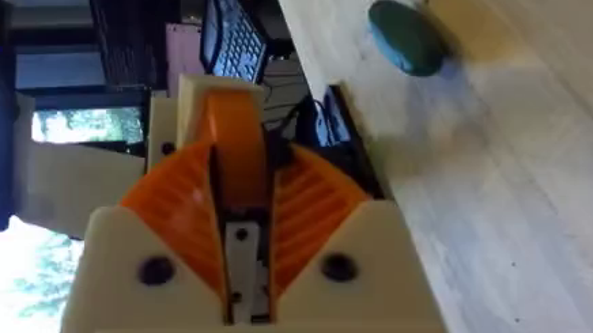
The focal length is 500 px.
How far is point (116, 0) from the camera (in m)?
2.421
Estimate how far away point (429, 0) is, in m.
0.348
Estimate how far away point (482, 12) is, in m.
0.293
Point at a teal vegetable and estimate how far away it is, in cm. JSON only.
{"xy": [407, 37], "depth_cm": 32.2}
